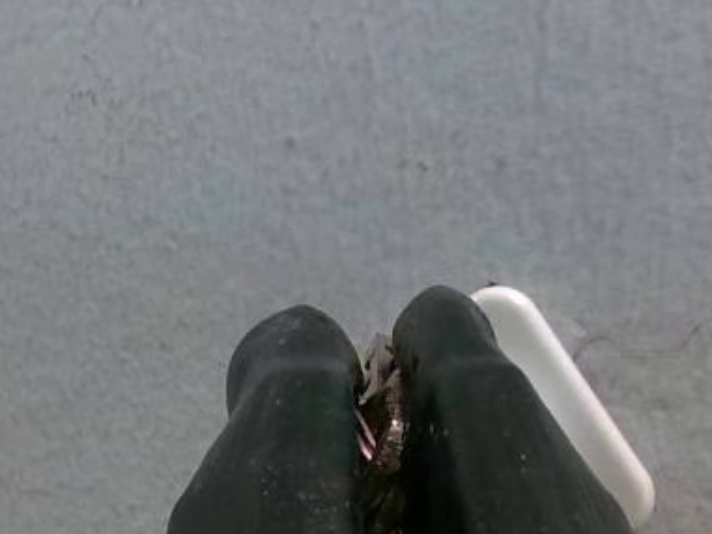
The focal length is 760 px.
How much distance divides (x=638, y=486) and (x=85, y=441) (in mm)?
100

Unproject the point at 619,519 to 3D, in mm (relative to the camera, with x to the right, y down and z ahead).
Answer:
(23, 22, 66)

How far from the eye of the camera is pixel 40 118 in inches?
5.78

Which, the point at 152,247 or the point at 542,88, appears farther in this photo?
the point at 152,247

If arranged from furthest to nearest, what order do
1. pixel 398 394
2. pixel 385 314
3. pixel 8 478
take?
1. pixel 8 478
2. pixel 385 314
3. pixel 398 394

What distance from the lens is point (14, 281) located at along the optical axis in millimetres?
150

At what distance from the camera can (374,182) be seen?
121mm

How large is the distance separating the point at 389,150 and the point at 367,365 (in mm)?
34

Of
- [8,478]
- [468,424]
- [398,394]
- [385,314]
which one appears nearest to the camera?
[468,424]

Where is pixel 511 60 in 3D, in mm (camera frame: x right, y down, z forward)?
(22, -30, 113)

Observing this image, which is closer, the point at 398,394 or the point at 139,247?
the point at 398,394

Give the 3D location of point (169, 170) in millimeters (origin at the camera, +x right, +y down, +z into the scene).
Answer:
(-34, -17, 136)

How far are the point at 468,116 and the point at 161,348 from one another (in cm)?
6.8

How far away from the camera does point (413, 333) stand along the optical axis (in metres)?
0.105

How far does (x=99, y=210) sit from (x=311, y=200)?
4.4 centimetres

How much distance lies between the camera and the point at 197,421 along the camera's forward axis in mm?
135

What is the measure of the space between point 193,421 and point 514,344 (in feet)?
0.198

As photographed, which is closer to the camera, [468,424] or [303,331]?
[468,424]

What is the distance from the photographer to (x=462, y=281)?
4.54 inches

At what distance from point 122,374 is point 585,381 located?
0.083m

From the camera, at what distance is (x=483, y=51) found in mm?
114

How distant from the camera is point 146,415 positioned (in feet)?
0.456

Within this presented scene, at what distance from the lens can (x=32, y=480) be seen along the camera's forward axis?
5.87 inches
